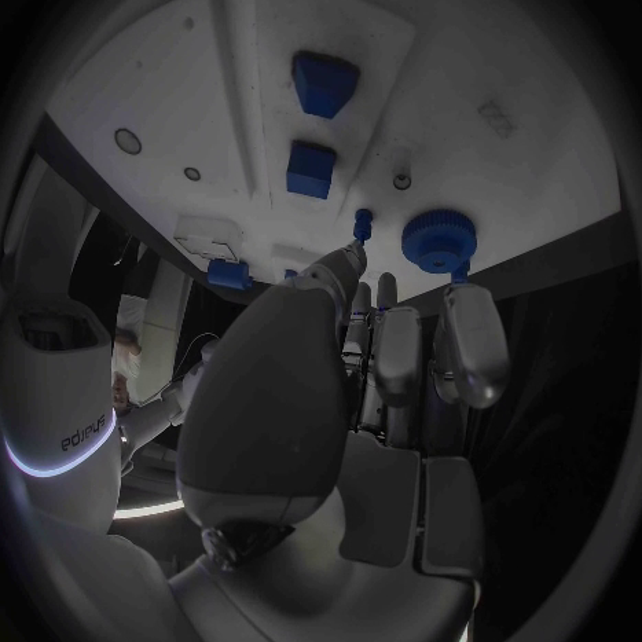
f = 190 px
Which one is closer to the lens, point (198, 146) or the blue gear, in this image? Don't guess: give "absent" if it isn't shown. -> point (198, 146)
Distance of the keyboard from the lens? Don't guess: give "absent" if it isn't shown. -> absent
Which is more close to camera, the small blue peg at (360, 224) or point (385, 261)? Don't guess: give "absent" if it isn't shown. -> the small blue peg at (360, 224)
